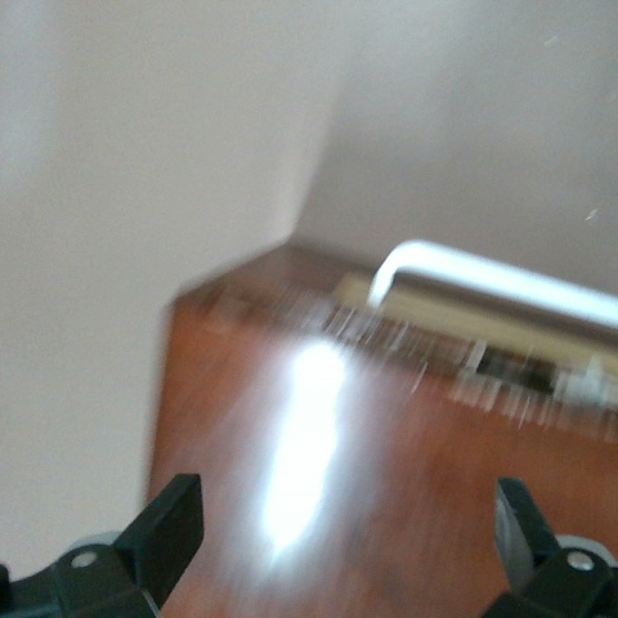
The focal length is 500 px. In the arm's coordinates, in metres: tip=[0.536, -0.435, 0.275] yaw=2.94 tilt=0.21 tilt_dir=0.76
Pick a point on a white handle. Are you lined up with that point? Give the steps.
White handle: at (440, 263)
Going straight down, the gripper lands at: (378, 403)
Gap right in the image ≈ 0.029 m
Gap up in the image ≈ 0.057 m
Image right, in the arm's axes = (cos(yaw), sin(yaw)) = (cos(2.94), sin(2.94)) = (-0.980, 0.200)
Image up, in the arm's axes = (-sin(yaw), cos(yaw)) = (-0.200, -0.980)
Move = gap right × image right + gap up × image up = 0.029 × (-0.980, 0.200) + 0.057 × (-0.200, -0.980) = (-0.040, -0.050) m
Goal = tip + move = (0.536, -0.435) + (-0.040, -0.050) = (0.496, -0.485) m
Length of the move = √((-0.040)² + (-0.050)²) = 0.064 m
Lined up (within 0.02 m)? 0.064 ≥ 0.02, so no
